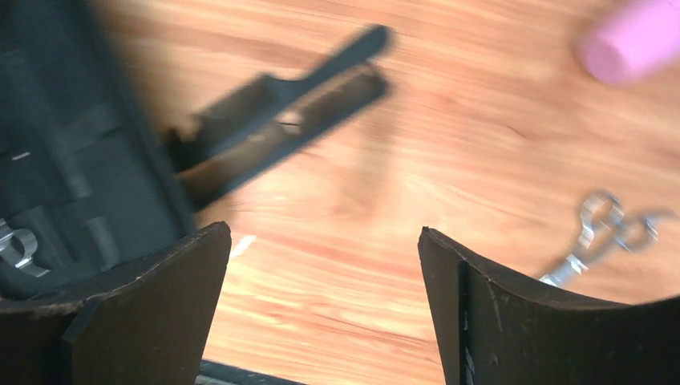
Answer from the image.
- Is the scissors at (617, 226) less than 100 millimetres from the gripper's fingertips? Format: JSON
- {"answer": false}
